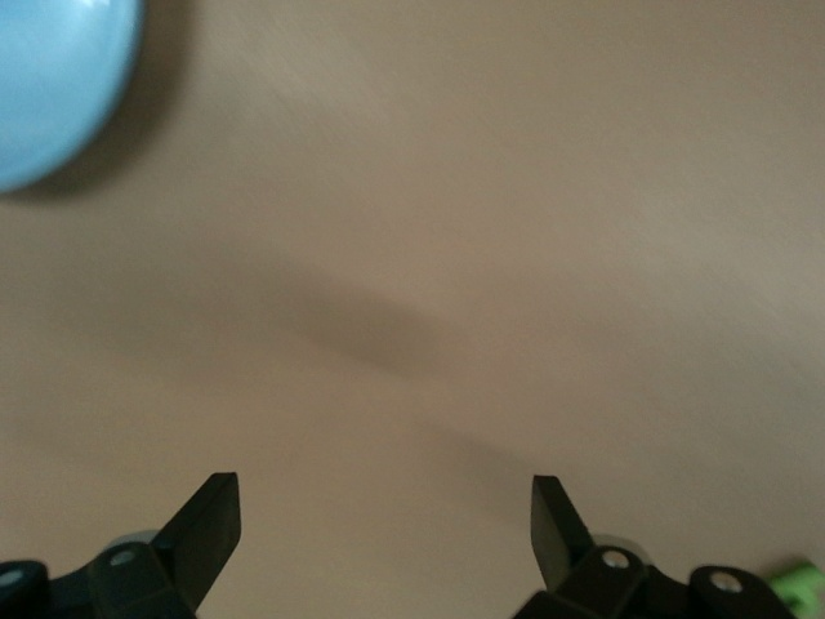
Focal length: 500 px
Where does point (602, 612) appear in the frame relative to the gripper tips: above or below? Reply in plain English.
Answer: Point (602, 612) appears below the gripper tips in the frame.
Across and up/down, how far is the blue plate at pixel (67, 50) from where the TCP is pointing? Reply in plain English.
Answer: That's 15 cm left and 18 cm up.
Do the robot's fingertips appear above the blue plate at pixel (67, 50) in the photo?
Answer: No.
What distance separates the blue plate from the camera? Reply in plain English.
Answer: Somewhere near 23 cm.
